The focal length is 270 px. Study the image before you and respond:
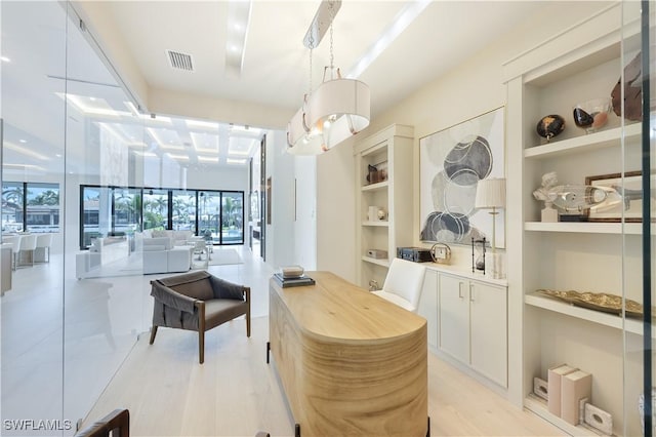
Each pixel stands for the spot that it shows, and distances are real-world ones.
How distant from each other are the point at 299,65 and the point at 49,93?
2092mm

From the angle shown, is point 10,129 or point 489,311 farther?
point 489,311

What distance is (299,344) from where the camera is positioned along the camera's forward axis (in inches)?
61.2

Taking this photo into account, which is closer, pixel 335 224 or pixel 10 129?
pixel 10 129

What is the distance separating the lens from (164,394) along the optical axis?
218cm

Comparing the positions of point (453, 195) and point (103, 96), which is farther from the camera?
point (453, 195)

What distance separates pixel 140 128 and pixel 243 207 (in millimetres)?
1744

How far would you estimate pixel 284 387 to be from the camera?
78.7 inches

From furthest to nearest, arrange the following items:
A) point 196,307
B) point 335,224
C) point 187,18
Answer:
point 335,224
point 196,307
point 187,18

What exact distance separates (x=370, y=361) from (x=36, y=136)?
2.08 meters

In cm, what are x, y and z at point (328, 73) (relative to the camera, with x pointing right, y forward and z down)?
(1, 308, -163)

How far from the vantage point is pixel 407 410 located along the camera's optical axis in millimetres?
1396

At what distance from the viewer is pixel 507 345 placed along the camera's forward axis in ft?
7.06

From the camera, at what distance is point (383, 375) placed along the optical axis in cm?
134

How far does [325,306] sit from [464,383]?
154 centimetres

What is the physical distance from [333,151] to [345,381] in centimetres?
345

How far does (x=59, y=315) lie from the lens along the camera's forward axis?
1.69 m

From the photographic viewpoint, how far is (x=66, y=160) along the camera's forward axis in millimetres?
1724

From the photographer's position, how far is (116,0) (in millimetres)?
2031

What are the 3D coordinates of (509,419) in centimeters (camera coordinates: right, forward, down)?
(129, 195, 142)

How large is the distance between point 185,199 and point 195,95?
1.42 meters

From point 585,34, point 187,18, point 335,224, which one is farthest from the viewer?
point 335,224

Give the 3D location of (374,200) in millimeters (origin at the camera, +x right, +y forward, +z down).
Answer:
(742, 4359, -285)
